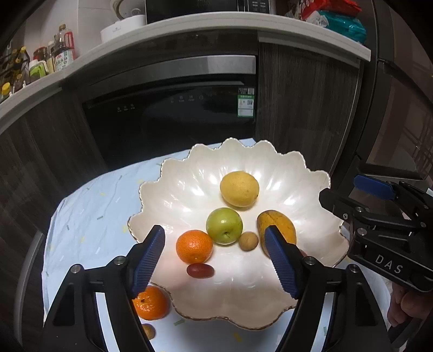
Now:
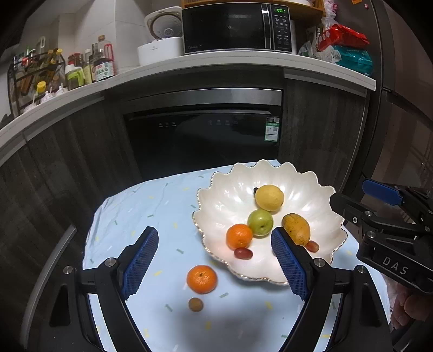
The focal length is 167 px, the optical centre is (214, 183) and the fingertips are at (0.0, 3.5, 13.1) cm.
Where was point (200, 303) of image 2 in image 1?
[153, 329]
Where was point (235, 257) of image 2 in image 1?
[190, 276]
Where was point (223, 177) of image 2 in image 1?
[178, 165]
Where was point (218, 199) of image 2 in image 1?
[170, 193]
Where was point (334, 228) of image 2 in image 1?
[330, 230]
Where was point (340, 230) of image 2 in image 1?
[339, 235]
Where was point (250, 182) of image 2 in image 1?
[215, 168]
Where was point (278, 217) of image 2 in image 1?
[252, 216]
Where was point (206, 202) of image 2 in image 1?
[151, 200]
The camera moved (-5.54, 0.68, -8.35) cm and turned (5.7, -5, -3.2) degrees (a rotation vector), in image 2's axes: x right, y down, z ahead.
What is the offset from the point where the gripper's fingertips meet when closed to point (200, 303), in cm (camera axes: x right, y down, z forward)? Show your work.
Same point in image 1: (153, 329)
Lens distortion: too large to triangulate
Depth ≈ 19.7 cm
Right of the camera ≈ -2.0 cm
Down from the camera ≈ 17.4 cm
From the fingertips = (right, down, depth) - fingertips = (-2.0, 17.4, 19.7) - (0.0, 3.5, 13.1) = (-2.0, 13.9, 6.6) cm
Is that point where the fingertips would close? no
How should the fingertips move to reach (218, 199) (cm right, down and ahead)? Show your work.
Same point in image 1: (170, 193)
Lens distortion: small
With the camera's turn undone = (170, 193) rotated by (-5.7, 5, 3.2) degrees = (184, 207)
Parallax in x = 184 - 218 = -34 px
Pixels from centre = 184 - 214 = -30 px
Depth = (focal length × move right - pixels from centre × move ahead) / parallax = (167 × (-5.54) - (-30) × (-8.35)) / (-34) = (-925.18 - 250.5) / (-34) = -1175.68 / (-34) = 34.6 cm
Right of the camera ≈ 0.7 cm
Down from the camera ≈ 3.2 cm
From the fingertips = (right, down, depth) - fingertips = (0.7, 3.2, 34.6) - (0.0, 3.5, 13.1) = (0.7, -0.3, 21.5) cm
Is that point where the fingertips would close? no
